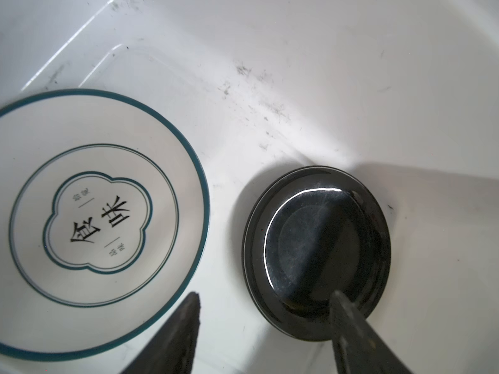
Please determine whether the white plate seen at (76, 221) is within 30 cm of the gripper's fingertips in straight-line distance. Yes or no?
Yes.
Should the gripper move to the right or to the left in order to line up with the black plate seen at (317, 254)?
Right.
